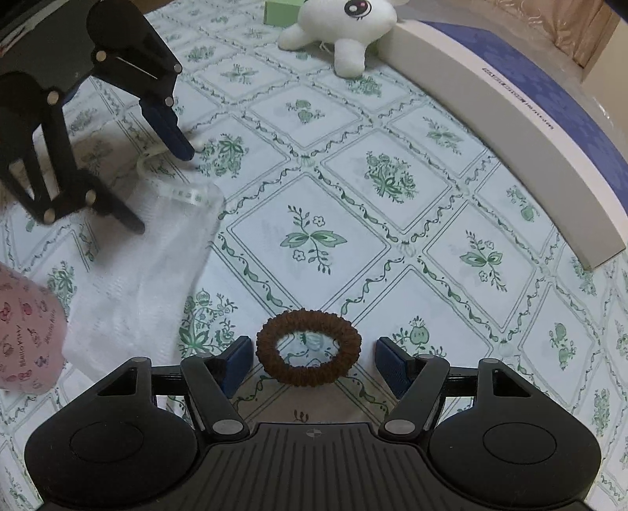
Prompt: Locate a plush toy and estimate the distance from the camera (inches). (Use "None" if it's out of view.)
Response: [345, 19], 9 inches

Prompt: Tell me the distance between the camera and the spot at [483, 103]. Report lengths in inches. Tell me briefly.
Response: Approximately 9 inches.

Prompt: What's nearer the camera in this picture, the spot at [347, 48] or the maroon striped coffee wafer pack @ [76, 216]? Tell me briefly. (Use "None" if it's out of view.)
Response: None

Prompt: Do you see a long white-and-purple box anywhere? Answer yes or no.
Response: yes

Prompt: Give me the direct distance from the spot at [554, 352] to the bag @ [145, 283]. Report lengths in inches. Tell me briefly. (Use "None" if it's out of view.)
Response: Estimated: 12 inches.

